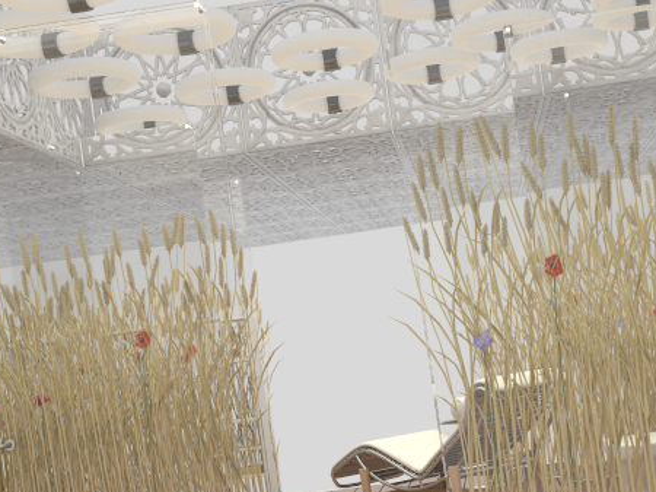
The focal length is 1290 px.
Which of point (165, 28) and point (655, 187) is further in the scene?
point (165, 28)

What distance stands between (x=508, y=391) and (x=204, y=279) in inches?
71.9

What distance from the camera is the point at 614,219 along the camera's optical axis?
410 cm

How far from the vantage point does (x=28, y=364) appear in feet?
18.4

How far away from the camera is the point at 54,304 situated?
5.60 m

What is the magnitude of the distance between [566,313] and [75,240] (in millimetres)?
2389

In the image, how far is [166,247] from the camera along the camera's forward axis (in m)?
5.56

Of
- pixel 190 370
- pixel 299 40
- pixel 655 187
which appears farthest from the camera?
pixel 299 40

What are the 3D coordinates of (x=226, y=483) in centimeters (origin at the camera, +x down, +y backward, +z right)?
(100, -545, -43)

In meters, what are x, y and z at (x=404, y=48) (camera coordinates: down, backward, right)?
(-0.64, -4.23, 0.25)

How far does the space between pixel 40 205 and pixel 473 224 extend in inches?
88.5

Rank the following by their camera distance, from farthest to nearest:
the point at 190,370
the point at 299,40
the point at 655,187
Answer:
the point at 299,40 > the point at 190,370 > the point at 655,187

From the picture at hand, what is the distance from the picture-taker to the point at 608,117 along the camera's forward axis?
4.13 meters

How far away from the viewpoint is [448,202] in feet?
13.7

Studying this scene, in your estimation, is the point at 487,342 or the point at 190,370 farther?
the point at 190,370

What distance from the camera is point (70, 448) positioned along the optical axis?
5540 mm

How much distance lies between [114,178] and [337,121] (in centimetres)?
520

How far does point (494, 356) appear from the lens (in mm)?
4118

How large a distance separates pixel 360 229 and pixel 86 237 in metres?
12.2

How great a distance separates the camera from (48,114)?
566 cm

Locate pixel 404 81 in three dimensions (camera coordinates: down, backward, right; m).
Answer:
(-0.53, -4.23, 0.25)

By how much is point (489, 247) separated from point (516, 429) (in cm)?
59

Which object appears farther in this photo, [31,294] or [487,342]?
[31,294]
